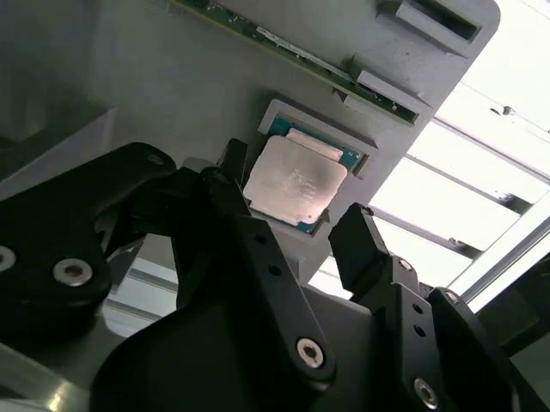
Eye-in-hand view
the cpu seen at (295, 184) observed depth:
17.0 cm
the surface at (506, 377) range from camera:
8.2 cm
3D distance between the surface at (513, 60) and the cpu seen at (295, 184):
11.7 cm
